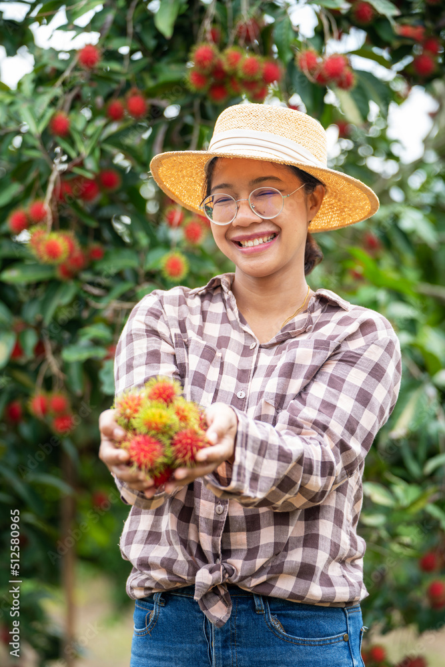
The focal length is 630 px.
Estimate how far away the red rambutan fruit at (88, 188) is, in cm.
181.5
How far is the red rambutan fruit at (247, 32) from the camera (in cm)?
174.6
